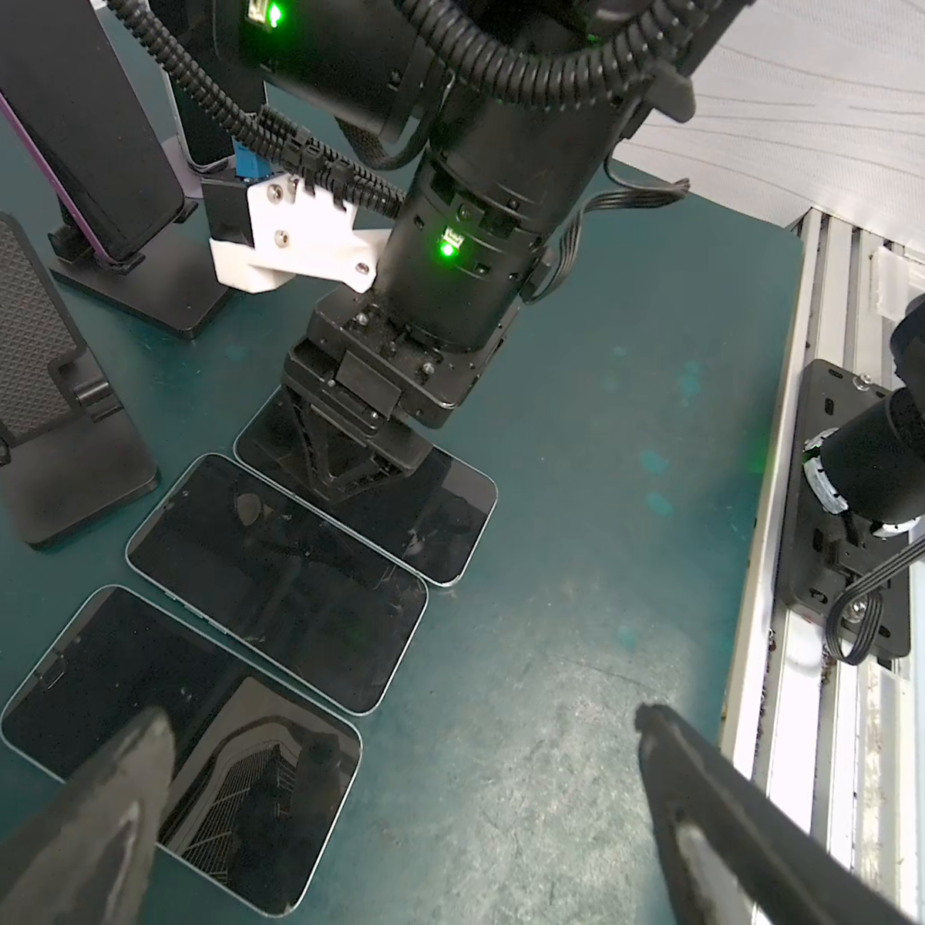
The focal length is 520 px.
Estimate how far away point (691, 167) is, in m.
0.532
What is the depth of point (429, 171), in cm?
17.4
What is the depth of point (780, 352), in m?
0.403
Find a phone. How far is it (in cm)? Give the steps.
Location: (266, 753)
Opposite edges: (48, 650), (329, 834)
Size in the image = √((329 - 48)² + (834 - 650)²) = 336 px
Real size ≈ 14.8 cm
Distance = focal length · real size / size in the image = 520 · 14.8 / 336 = 22.9 cm
